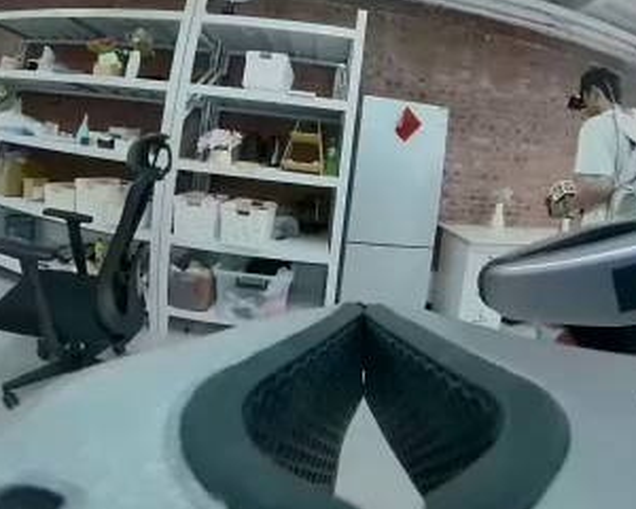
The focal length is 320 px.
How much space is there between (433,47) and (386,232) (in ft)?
5.234

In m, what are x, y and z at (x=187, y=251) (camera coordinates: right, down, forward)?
(-0.805, 0.007, 1.998)

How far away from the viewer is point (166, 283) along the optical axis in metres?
1.862

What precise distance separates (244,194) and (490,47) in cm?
237.4

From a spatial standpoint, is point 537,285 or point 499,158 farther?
point 499,158

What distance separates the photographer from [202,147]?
1655mm

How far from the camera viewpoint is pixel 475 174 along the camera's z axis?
92.05 inches

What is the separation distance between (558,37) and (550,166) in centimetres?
127.6

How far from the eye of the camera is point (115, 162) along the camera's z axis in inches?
88.20

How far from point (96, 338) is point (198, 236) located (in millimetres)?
825

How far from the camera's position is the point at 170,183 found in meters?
1.718

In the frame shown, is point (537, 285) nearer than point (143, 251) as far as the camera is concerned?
Yes

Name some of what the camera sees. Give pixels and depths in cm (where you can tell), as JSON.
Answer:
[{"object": "white refrigerator", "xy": [395, 185], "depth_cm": 175.6}, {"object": "black office chair", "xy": [73, 289]}]

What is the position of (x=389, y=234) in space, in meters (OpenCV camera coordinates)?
(0.406, -0.106, 1.838)

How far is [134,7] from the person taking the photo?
1.952 metres

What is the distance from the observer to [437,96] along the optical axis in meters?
2.169

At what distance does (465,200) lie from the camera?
2392 millimetres

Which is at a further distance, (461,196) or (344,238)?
(461,196)
